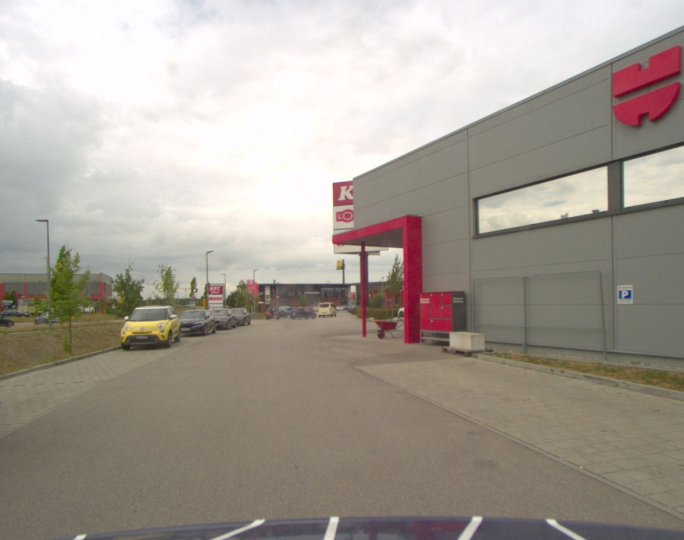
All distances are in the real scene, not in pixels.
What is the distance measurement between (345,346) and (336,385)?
6.51 m

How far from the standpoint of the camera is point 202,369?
1080cm

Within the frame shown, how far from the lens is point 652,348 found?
28.5ft

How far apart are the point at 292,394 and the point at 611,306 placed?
7232 mm

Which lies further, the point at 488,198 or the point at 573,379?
the point at 488,198

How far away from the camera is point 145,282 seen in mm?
28327

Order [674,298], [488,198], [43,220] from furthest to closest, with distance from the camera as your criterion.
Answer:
[43,220] → [488,198] → [674,298]

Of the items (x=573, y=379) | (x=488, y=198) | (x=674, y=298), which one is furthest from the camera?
(x=488, y=198)

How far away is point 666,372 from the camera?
848 centimetres

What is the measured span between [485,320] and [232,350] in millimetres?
8786

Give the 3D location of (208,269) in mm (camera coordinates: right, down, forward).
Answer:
(-10433, 40, 32944)

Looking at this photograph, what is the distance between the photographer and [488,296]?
1214 cm

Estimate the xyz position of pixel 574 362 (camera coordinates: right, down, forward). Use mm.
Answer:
(5502, 2211, 9938)

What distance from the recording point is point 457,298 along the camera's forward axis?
41.4 ft

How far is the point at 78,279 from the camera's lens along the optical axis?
21679mm

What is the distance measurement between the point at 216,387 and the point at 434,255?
8.41 m

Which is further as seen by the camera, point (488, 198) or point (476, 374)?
point (488, 198)

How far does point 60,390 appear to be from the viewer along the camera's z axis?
8.70 meters

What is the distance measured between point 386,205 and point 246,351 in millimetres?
7524

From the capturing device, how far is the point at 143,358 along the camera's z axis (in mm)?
13927

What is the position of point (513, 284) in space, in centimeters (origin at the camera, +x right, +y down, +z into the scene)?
(461, 43, 1150)

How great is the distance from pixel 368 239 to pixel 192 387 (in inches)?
399

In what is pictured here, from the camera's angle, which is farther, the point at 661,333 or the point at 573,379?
the point at 661,333
